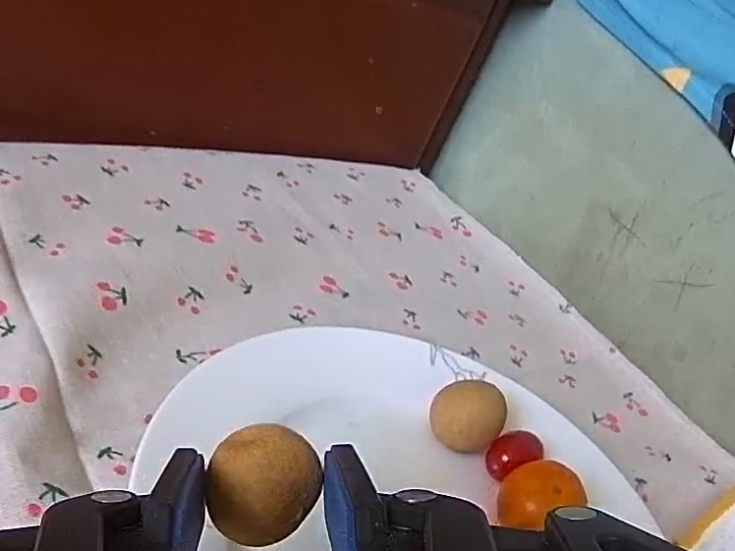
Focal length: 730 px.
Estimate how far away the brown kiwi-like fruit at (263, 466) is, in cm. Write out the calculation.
True span: about 2.5 cm
Opposite edges: (263, 423), (263, 546)
Span in the image = 546 - 423 = 123 px
Depth = focal length * true span / span in the image = 730 * 2.5 / 123 = 14.8 cm
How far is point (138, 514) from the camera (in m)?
0.11
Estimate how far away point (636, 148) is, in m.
0.37
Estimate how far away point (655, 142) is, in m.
0.36
